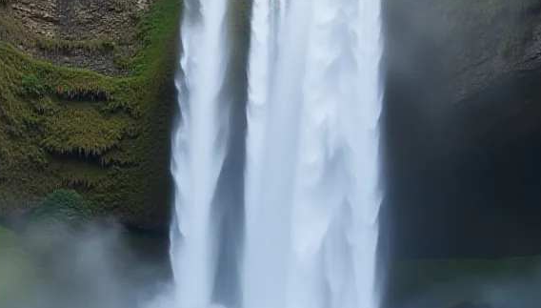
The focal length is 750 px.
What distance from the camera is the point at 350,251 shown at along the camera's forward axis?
33.1m

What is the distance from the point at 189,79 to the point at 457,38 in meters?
14.4

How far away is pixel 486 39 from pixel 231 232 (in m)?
14.6

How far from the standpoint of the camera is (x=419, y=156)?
37.0 m

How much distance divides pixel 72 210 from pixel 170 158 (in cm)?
581

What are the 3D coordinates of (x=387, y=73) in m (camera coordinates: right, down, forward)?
(5.14, -3.56, 34.33)

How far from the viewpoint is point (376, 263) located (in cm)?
3412

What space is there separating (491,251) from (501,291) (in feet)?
7.35

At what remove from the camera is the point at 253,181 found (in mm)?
35881

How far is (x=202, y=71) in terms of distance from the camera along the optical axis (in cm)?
3974

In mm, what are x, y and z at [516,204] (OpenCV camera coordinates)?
(11918, 2490, 37930)

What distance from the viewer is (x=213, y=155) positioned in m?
38.0

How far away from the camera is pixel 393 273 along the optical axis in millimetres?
40092

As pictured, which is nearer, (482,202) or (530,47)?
(530,47)

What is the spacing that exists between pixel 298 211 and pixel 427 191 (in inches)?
310

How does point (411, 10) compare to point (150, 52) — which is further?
point (150, 52)

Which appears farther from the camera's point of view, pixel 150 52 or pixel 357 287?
pixel 150 52

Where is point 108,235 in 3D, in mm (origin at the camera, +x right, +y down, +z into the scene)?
(-8625, 4284, 38974)

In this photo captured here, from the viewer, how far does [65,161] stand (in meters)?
39.8

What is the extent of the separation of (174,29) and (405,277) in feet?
60.5

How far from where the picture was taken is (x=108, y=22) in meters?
43.7
